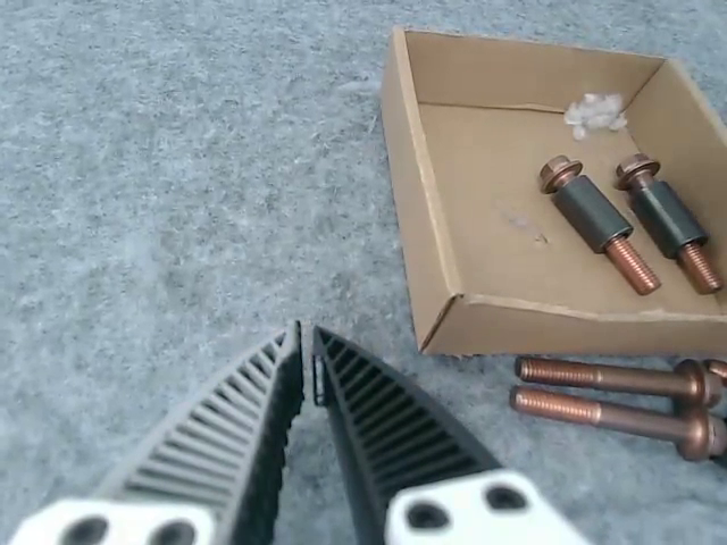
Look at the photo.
What's the camera's distance to pixel (x=640, y=434)?
a: 0.19 m
b: 0.09 m
c: 0.04 m
d: 0.02 m
a
please estimate depth for pixel (x=61, y=487)
a: 0.11 m
b: 0.08 m
c: 0.05 m
d: 0.16 m
d
What is the distance between pixel (x=61, y=487) and pixel (x=719, y=464), measured point to point?
a: 0.14 m
b: 0.36 m
c: 0.22 m
c
Less than 0.4 m from the camera: is that where pixel (x=291, y=232) is?
a: No
b: Yes
b
Does pixel (x=666, y=136) sit beyond the 0.6 m mark from the camera?
a: Yes
b: No
b
Estimate the distance between the camera and pixel (x=601, y=42).
a: 1.05 m
b: 1.83 m
c: 0.35 m
d: 0.61 m
c
Let me know whether pixel (x=719, y=464) is farther from the camera than 0.39 m.
a: No
b: Yes
a
